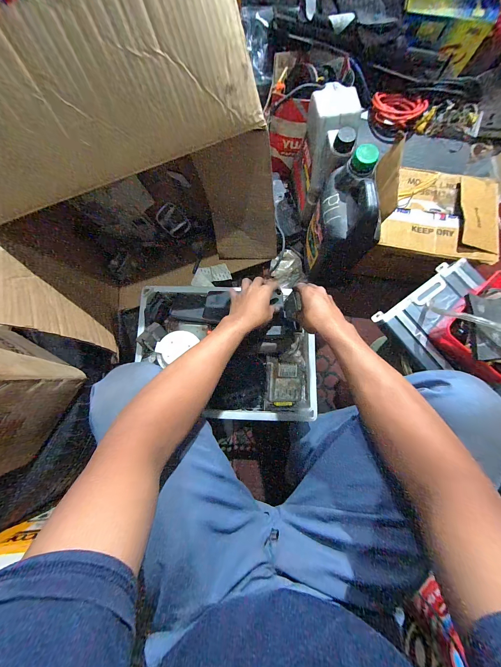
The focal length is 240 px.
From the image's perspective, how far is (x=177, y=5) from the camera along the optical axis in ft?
0.923

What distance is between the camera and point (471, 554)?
0.200 m

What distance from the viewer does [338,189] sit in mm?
503

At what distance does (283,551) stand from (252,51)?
1179mm

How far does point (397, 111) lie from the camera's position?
65.1 cm

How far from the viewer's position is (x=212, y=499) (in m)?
0.377

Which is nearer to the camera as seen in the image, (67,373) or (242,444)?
(67,373)

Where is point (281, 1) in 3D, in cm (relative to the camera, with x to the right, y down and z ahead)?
(8.2, -87.7, 62.8)

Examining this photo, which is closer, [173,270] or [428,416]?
[428,416]

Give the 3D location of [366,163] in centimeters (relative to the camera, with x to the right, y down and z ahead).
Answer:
(22.0, -32.5, 45.4)

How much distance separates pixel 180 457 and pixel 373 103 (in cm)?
97.7

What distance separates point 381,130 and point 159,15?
25.41 inches

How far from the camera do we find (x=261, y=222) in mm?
639

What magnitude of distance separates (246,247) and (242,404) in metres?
0.434

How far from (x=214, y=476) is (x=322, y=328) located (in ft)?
0.983

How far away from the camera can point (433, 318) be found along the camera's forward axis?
1.573 ft

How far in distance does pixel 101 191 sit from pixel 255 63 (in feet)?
1.874

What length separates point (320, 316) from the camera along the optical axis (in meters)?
0.405

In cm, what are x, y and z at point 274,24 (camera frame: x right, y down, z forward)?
(6.6, -83.0, 64.0)

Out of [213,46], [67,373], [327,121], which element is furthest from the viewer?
[327,121]

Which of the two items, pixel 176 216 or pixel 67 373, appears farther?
pixel 176 216

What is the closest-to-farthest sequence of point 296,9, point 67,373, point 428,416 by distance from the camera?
point 428,416, point 67,373, point 296,9

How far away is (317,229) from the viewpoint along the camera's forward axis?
1.878ft
